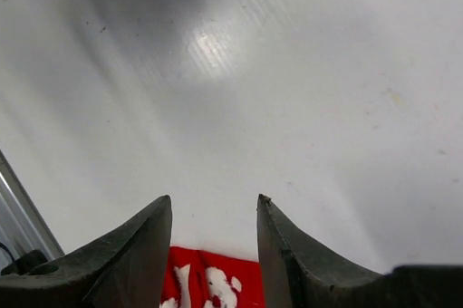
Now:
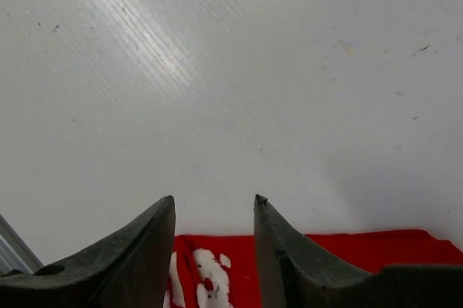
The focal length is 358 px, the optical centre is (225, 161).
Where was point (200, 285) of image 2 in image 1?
[208, 302]
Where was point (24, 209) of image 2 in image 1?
[51, 196]
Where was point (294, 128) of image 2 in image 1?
[326, 168]
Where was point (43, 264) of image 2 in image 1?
[63, 249]
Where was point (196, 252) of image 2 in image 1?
[209, 269]
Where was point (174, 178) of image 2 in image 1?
[198, 195]
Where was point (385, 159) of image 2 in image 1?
[415, 216]
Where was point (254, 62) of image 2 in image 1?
[295, 95]
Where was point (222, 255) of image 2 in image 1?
[234, 278]
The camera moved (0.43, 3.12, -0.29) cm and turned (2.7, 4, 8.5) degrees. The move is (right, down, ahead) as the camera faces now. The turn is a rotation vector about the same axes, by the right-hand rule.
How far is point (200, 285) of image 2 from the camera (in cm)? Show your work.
Same point in image 1: (208, 302)
Lens distortion: small
With the camera's turn undone = (208, 302) rotated by (-2.7, -4, -8.5) degrees = (205, 325)
Shift in y = 325 - 285 = 40 px
Pixels from centre = 325 - 161 = 164 px
Depth = (focal length × move down - pixels from centre × move ahead) / shift = (358 × 3.12 - 164 × (-0.29)) / 40 = (1116.96 - (-47.56)) / 40 = 1164.52 / 40 = 29.1 cm
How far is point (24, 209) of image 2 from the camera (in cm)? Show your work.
Same point in image 1: (51, 196)
Lens distortion: small
With the camera's turn undone = (51, 196) rotated by (-2.7, -4, -8.5) degrees = (26, 243)
Shift in y = 243 - 209 = 34 px
Pixels from centre = 243 - 161 = 82 px
Depth = (focal length × move down - pixels from centre × move ahead) / shift = (358 × 3.12 - 82 × (-0.29)) / 34 = (1116.96 - (-23.78)) / 34 = 1140.74 / 34 = 33.6 cm
